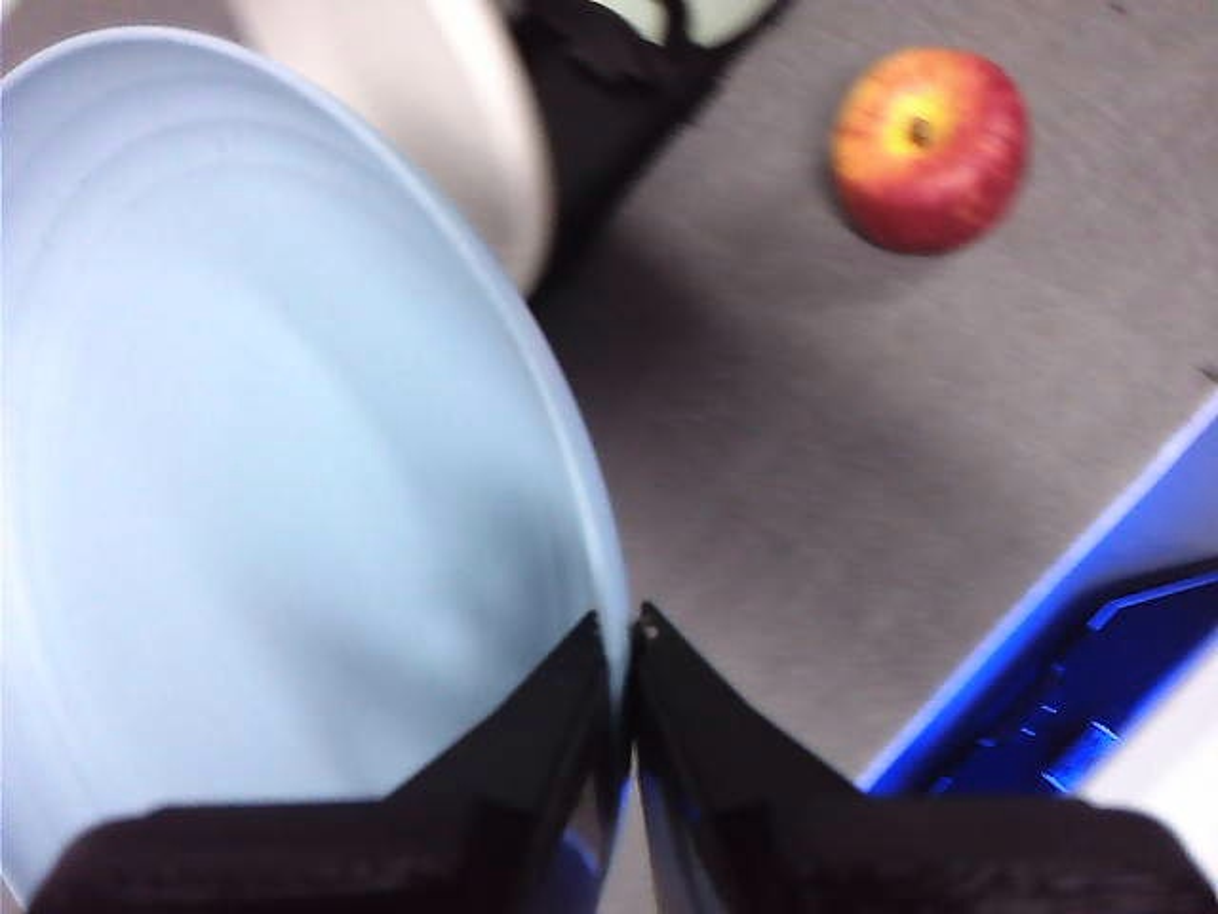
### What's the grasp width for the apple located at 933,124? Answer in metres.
Roughly 0.071 metres.

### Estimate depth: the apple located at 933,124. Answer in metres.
Roughly 0.315 metres.

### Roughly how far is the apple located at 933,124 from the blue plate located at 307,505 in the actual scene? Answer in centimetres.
Roughly 26.0 centimetres.

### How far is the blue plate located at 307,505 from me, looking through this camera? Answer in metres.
Roughly 0.176 metres.

